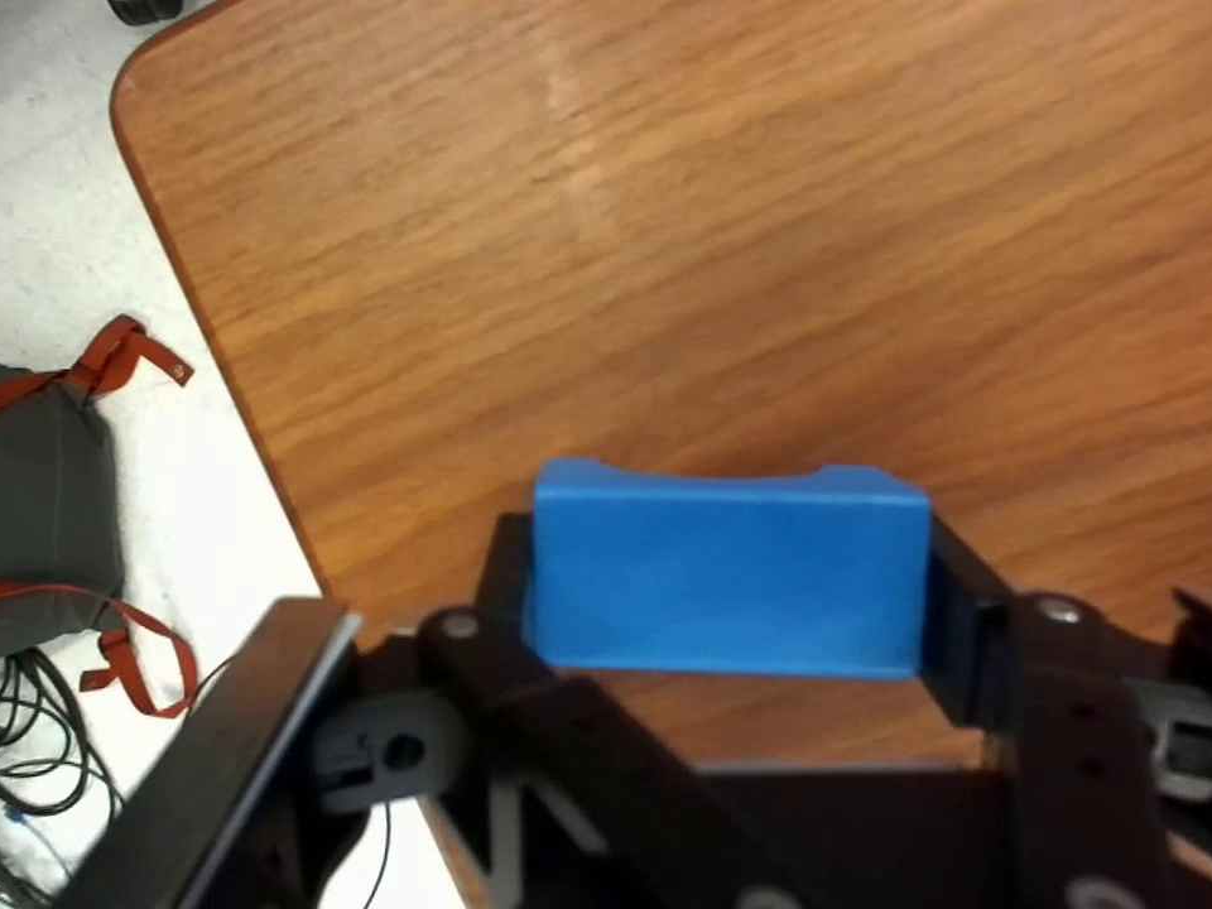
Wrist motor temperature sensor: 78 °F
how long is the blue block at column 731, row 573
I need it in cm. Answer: 6.2 centimetres
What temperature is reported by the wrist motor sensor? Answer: 78 °F
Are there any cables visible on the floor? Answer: Yes, there are dark cables on the floor.
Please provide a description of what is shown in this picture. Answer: A black robotic gripper holds a blue block above a brown wood-grain table, with a grey item with red straps and some dark cables on the pale floor to the left.
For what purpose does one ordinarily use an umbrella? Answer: An umbrella is ordinarily used to stay dry in the rain.
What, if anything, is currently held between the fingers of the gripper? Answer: A blue block
